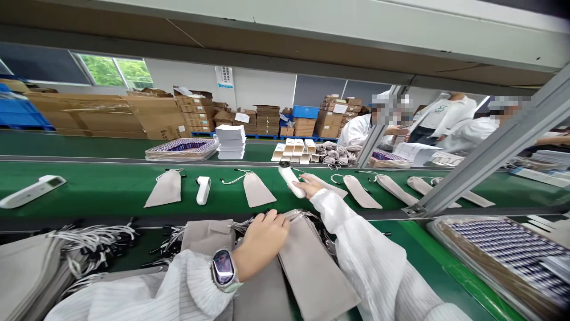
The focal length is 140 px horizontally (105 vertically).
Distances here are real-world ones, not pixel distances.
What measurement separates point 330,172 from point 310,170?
9.9 cm

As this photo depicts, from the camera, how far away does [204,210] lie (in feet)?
1.232

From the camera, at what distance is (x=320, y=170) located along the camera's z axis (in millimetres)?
650

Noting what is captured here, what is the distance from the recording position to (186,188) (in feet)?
1.527

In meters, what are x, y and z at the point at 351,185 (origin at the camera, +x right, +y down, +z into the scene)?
(0.228, 0.114, 0.506)

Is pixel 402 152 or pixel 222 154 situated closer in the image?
pixel 222 154

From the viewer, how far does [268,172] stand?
0.615m

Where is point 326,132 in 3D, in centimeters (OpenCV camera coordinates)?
(91.3, -96.5, 339.7)

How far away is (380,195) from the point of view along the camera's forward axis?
0.513 metres

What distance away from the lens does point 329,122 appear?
10.779ft

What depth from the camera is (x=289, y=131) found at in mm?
3335

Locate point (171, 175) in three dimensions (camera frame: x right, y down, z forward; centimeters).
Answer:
(-40.3, 6.4, 47.4)

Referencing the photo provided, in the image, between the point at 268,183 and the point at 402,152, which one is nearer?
the point at 268,183

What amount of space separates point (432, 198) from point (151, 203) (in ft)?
2.545

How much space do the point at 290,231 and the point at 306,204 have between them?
6.00 inches

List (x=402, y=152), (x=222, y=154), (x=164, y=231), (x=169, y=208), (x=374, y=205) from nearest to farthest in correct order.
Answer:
(x=164, y=231) < (x=169, y=208) < (x=374, y=205) < (x=222, y=154) < (x=402, y=152)

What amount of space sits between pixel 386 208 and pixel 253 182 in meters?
0.442

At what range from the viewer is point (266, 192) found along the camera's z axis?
0.439m

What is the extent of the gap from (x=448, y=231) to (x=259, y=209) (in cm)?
46.5

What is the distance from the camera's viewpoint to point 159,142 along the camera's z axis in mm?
1032

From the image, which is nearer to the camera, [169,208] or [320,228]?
[320,228]

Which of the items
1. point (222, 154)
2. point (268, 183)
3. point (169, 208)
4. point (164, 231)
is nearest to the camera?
point (164, 231)

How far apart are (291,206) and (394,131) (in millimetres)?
864
